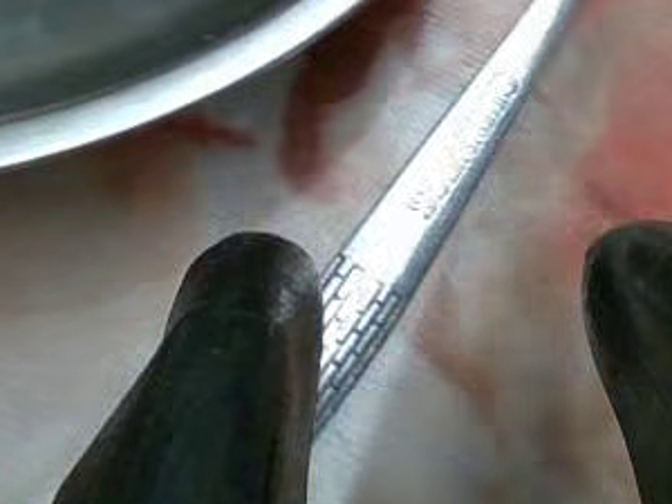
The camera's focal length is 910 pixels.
Q1. The surface at (294, 265) vs the surface at (469, 281), which is nearer the lens?
1. the surface at (294, 265)
2. the surface at (469, 281)
A1. 1.

Q2. Let me know the depth of the surface at (204, 151).
1. 13 cm
2. 8 cm
3. 19 cm
A2. 1.

Q3. how much further back is the spoon at (480, 144) compared to the surface at (238, 390)
1. 6 cm
2. 1 cm
3. 3 cm
4. 13 cm
A3. 1.

